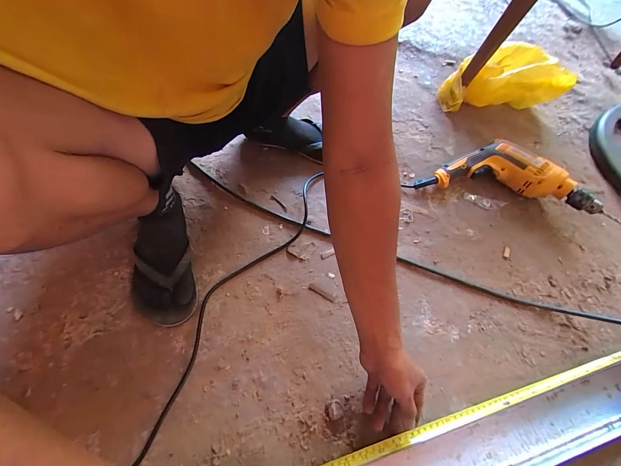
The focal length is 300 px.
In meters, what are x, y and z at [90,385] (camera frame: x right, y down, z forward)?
(-0.322, 0.224, 0.438)

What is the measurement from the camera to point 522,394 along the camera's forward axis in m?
0.453

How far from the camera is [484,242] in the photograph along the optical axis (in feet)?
1.962

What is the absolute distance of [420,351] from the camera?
1.632ft

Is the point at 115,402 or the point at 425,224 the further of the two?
the point at 425,224

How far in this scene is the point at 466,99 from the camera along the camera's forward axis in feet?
2.471

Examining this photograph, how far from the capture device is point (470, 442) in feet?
1.417

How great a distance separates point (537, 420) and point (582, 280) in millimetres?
292

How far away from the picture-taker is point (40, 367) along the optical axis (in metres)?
0.446

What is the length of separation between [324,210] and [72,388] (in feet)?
1.635

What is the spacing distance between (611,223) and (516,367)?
374 millimetres

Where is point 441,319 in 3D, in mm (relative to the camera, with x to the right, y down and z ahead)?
(229, 150, 520)

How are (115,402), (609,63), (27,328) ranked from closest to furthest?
(115,402)
(27,328)
(609,63)

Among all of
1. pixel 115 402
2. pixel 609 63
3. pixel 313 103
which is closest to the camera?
pixel 115 402

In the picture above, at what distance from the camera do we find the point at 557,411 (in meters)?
0.454

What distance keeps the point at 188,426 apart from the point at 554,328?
0.618m

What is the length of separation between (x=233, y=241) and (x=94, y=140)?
0.338 m

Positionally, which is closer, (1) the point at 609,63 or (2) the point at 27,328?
(2) the point at 27,328

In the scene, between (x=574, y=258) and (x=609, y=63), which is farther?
(x=609, y=63)

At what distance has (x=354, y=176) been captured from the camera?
0.337 meters

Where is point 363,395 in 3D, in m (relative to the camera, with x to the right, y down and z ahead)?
(0.081, 0.248, 0.455)

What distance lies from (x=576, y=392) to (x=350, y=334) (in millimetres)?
362

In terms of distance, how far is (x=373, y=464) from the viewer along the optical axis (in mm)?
419
